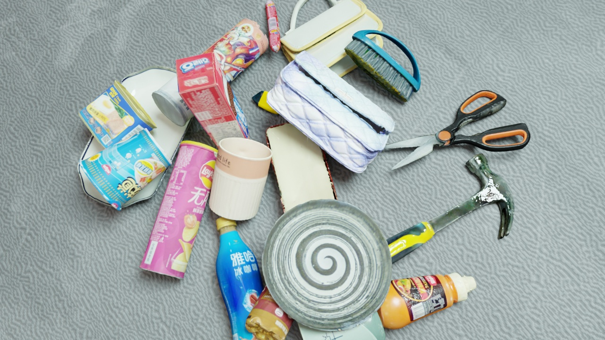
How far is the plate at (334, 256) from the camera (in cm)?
59.4
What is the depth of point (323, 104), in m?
0.628
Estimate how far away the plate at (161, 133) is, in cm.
76.3
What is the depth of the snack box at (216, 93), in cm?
66.6
